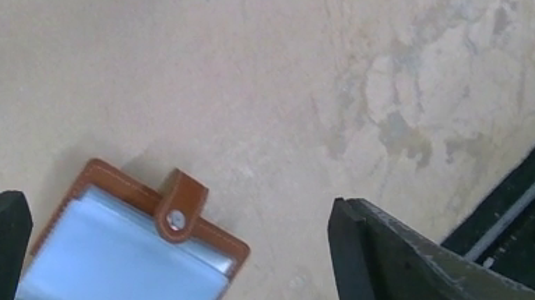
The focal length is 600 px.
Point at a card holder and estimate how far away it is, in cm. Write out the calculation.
Position in the image: (136, 265)
Edge pixels: (50, 220), (223, 291)
Apparent size = √((223 - 50)² + (291 - 220)²) = 187 px
Physical size ≈ 10.1 cm
Distance = focal length × physical size / apparent size = 600 × 10.1 / 187 = 32.4 cm
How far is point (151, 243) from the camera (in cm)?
30.8
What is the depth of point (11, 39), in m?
0.302
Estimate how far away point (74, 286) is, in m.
0.300
